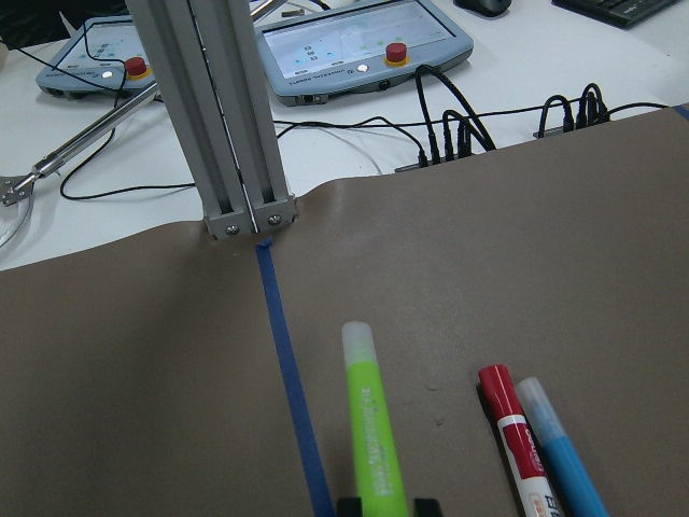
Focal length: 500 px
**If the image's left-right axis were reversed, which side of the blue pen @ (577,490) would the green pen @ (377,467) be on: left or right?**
right

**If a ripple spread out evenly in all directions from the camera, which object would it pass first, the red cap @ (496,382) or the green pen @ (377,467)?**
the green pen

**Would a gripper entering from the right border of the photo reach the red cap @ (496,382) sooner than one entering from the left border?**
yes

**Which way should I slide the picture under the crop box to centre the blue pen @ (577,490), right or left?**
left

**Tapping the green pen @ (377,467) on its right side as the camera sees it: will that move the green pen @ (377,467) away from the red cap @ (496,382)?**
yes

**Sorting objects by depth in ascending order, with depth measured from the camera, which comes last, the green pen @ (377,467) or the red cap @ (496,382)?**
the red cap

